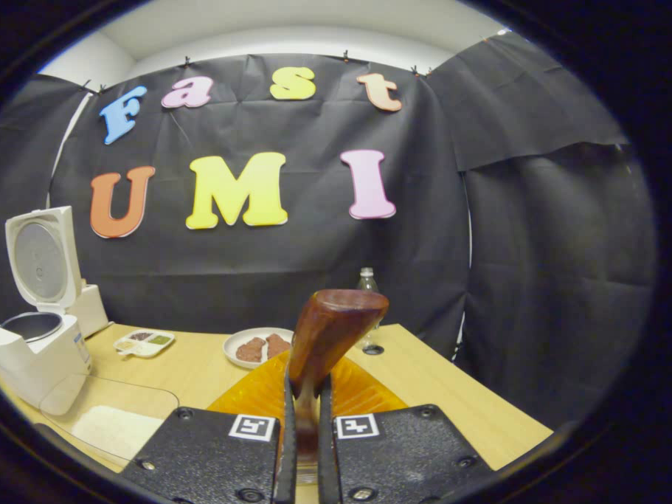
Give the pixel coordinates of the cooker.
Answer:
[40,353]

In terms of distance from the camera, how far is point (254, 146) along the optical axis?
2.436 ft

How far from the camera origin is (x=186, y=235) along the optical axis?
2.151 ft

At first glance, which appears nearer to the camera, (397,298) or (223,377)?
(223,377)

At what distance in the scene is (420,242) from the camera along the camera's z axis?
2.729 ft

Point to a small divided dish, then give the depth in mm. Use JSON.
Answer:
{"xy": [145, 342], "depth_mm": 420}

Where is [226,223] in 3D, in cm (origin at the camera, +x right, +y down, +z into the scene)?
(-35.1, -10.9, 69.7)

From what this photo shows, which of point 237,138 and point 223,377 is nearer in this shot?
point 223,377

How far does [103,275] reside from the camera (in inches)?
19.50

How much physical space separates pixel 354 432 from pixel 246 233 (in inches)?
28.66

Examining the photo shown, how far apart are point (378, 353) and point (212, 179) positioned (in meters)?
0.792

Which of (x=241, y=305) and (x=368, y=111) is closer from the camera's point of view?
(x=241, y=305)

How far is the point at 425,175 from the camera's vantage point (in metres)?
0.844

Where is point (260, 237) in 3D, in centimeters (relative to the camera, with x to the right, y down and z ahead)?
(-23.8, -5.4, 71.6)

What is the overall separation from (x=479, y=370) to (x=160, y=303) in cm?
129.5

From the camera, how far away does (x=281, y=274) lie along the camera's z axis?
71.9 cm

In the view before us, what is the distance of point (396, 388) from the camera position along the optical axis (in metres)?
0.360

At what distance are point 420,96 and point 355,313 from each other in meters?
1.277

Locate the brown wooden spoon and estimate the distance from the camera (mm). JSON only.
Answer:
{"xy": [335, 330], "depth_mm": 82}

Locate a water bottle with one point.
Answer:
(368, 282)

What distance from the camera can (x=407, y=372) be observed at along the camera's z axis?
0.414 metres
